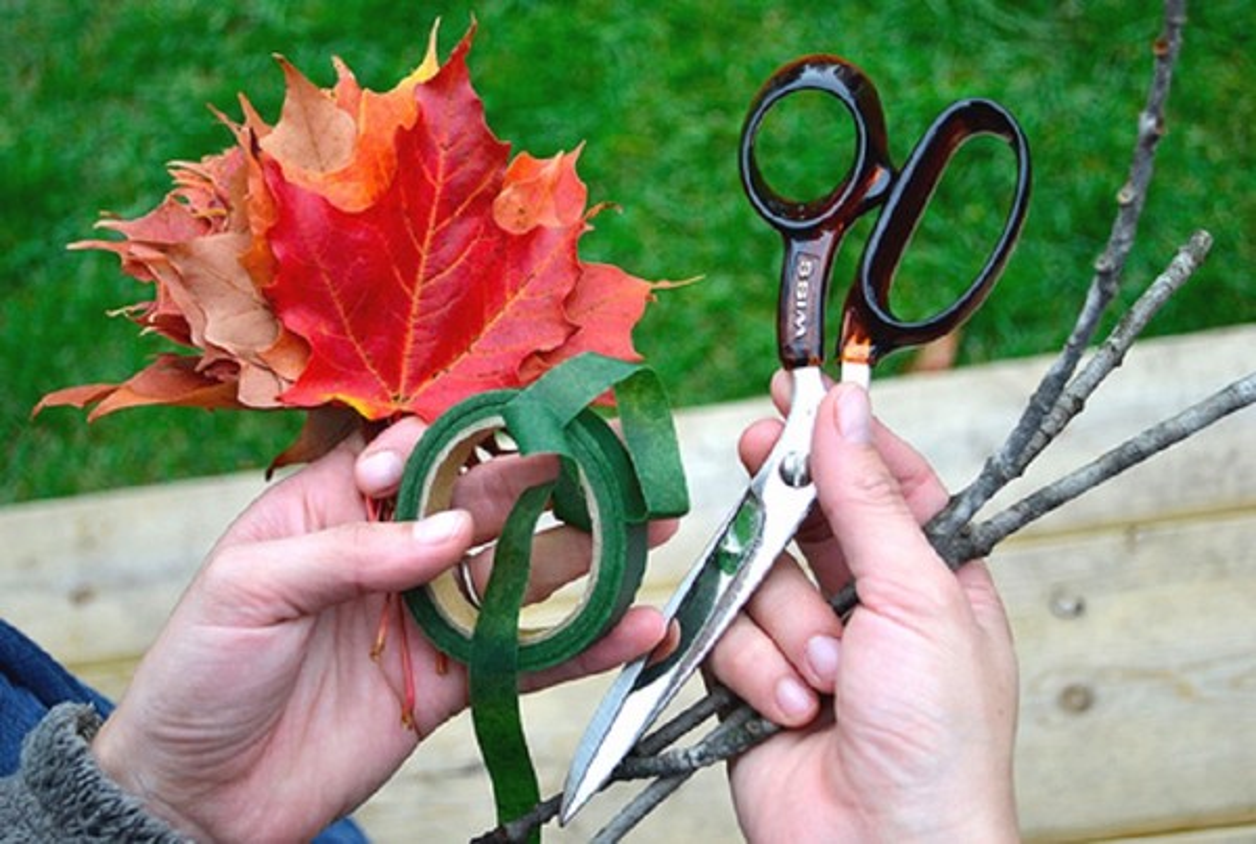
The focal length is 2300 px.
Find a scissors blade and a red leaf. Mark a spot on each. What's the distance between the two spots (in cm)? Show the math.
Scissors blade: pixel (706, 602), depth: about 57.8 cm
Red leaf: pixel (421, 271), depth: about 57.4 cm
Gap across the image: about 10.9 cm
Depth gap = 57.8 - 57.4 = 0.4 cm
Total distance = sqrt(gap across the image^2 + depth gap^2) = sqrt(10.9^2 + 0.4^2) = 10.9 cm
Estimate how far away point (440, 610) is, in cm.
57.6
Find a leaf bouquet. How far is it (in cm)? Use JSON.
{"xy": [363, 262], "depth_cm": 56.8}
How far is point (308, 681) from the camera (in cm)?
61.3
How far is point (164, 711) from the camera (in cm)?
58.4
